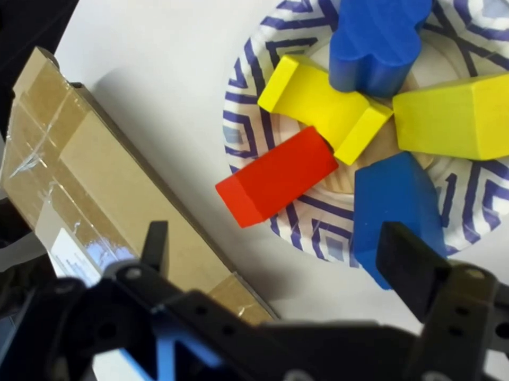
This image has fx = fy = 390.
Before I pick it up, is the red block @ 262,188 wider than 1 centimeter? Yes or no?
Yes.
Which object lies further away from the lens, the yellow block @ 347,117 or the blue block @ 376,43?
The yellow block is deeper.
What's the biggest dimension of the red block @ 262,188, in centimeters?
It comes to about 6.3 centimeters.
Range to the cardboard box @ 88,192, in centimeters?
I'd say 26.9 centimeters.
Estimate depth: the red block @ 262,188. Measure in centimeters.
Maybe 20.0 centimeters.
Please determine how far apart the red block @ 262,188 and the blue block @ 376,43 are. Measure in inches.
About 3.2 inches apart.
